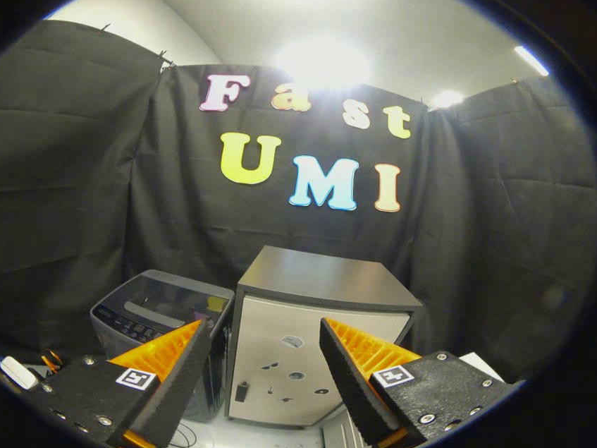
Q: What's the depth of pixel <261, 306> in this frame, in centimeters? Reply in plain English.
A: The range from the camera to pixel <261, 306> is 41.5 centimeters.
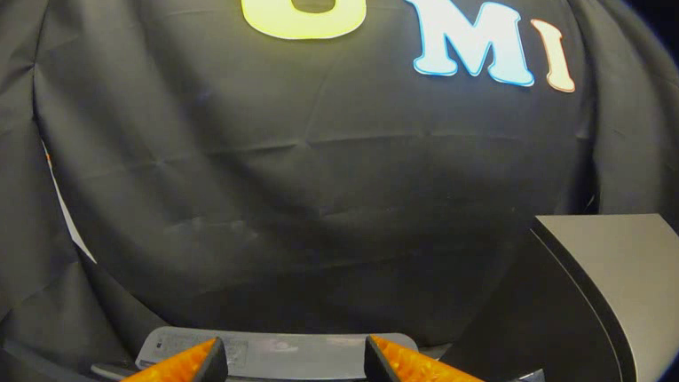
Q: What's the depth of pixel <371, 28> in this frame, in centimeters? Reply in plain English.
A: The range from the camera to pixel <371, 28> is 59.1 centimeters.
